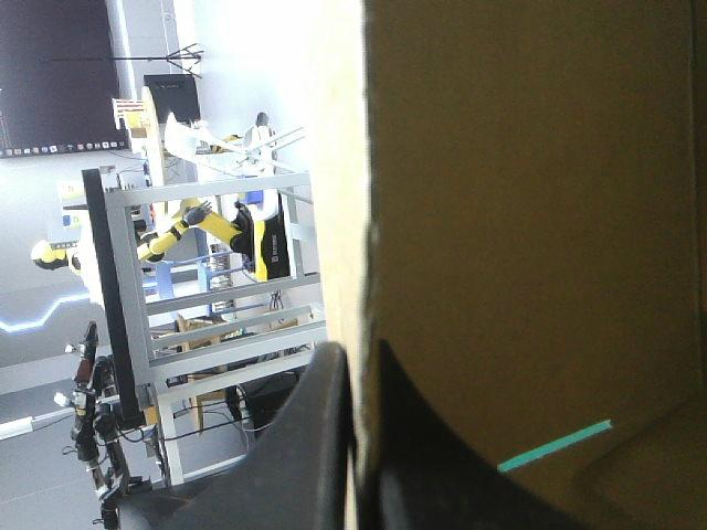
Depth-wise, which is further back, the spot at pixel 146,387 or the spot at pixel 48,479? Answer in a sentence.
Of the two, the spot at pixel 146,387 and the spot at pixel 48,479, the farther is the spot at pixel 48,479.

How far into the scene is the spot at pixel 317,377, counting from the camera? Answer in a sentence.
The spot at pixel 317,377 lies at roughly 0.10 m from the camera.

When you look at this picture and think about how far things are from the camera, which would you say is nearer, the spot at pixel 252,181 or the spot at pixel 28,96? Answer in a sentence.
Looking at the spot at pixel 252,181 and the spot at pixel 28,96, the camera sits closer to the spot at pixel 252,181.

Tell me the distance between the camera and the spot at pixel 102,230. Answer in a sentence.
In camera coordinates, the spot at pixel 102,230 has a depth of 1.94 m.

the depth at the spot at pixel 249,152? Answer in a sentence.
In this image, the depth of the spot at pixel 249,152 is roughly 2.43 m.

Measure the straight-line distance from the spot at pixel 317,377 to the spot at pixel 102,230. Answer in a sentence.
The straight-line distance between the spot at pixel 317,377 and the spot at pixel 102,230 is 2.04 m.

